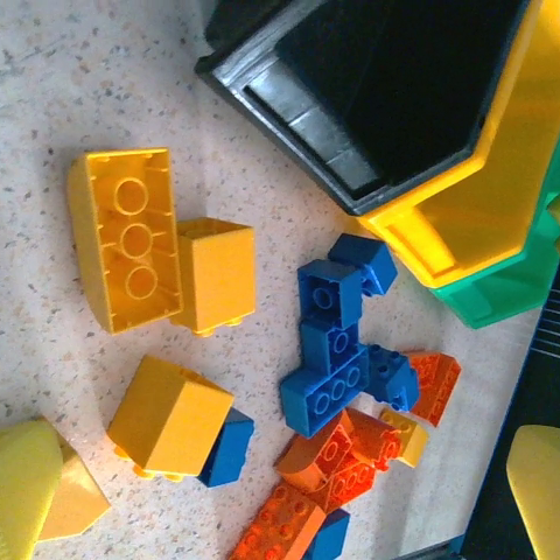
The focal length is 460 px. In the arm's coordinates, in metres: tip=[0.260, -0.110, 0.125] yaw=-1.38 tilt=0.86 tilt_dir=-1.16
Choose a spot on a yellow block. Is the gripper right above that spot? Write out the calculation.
Yellow block: pixel (121, 209)
Where the gripper would land: (52, 309)
Error right in the image ≈ 0.021 m
Error up in the image ≈ 0.036 m
Image right, in the arm's axes = (cos(yaw), sin(yaw)) = (cos(-1.38), sin(-1.38)) = (0.190, -0.982)
Image up, in the arm's axes = (-sin(yaw), cos(yaw)) = (0.982, 0.190)
Move = error right × image right + error up × image up = 0.021 × (0.190, -0.982) + 0.036 × (0.982, 0.190) = (0.039, -0.014) m
Target = tip + move = (0.260, -0.110) + (0.039, -0.014) = (0.299, -0.124) m
Distance to move = √(0.039² + (-0.014)²) = 0.041 m
Lined up (within 0.02 m)? 0.041 ≥ 0.02, so no
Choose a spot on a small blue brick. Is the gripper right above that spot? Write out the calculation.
Small blue brick: pixel (329, 285)
Where the gripper would land: (52, 309)
Error right in the image ≈ 0.141 m
Error up in the image ≈ -0.021 m (measured parallel to the ground, though from here the point appears above the landing spot)
Image right, in the arm's axes = (cos(yaw), sin(yaw)) = (cos(-1.38), sin(-1.38)) = (0.190, -0.982)
Image up, in the arm's axes = (-sin(yaw), cos(yaw)) = (0.982, 0.190)
Move = error right × image right + error up × image up = 0.141 × (0.190, -0.982) + (-0.021) × (0.982, 0.190) = (0.006, -0.142) m
Target = tip + move = (0.260, -0.110) + (0.006, -0.142) = (0.266, -0.252) m
Distance to move = √(0.006² + (-0.142)²) = 0.142 m
Lined up (within 0.02 m)? 0.142 ≥ 0.02, so no
